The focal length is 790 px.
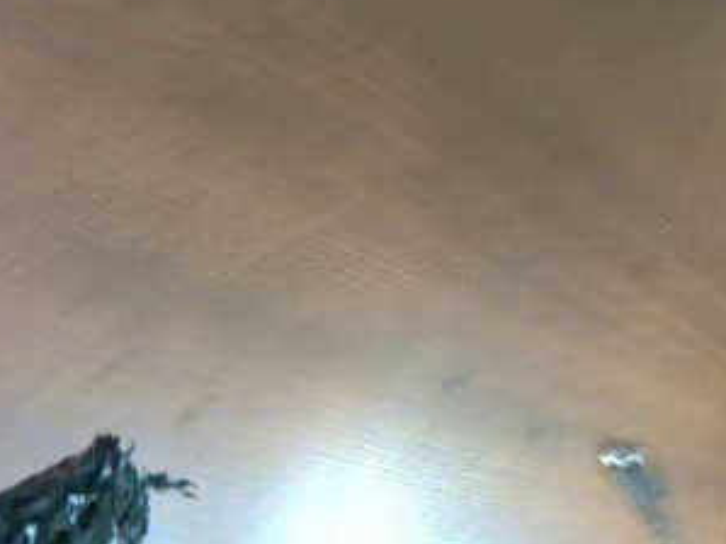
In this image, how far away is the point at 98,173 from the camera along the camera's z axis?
0.680ft

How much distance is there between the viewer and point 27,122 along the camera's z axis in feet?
0.65

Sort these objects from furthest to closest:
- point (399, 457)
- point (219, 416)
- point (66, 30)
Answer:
point (399, 457) > point (219, 416) > point (66, 30)

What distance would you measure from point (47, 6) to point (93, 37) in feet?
0.04

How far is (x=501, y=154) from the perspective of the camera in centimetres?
25.8

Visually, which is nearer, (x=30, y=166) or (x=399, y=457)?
(x=30, y=166)

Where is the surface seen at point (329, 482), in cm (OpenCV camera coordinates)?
(-0.9, 6.7, 26.2)

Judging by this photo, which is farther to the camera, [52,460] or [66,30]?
[52,460]

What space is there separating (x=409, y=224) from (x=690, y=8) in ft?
0.47

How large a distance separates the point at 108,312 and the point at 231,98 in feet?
0.21

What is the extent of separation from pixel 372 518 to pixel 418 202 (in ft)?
0.35

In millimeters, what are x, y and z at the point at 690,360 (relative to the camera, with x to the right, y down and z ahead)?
(145, 40, 333)

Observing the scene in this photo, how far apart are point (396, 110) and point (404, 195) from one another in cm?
2.6

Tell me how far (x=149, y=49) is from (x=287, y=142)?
42 millimetres

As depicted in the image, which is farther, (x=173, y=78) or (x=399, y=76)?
(x=399, y=76)

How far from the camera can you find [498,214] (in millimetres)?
264

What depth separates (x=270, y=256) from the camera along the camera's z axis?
233 millimetres

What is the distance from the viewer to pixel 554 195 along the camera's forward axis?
0.897 ft

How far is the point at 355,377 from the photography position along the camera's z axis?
25.6 centimetres

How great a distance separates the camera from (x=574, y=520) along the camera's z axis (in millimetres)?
323

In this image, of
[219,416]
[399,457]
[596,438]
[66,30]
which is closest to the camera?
[66,30]

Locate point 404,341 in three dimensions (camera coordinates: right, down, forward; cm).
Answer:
(1.4, 2.2, 26.1)

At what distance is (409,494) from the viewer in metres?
0.28
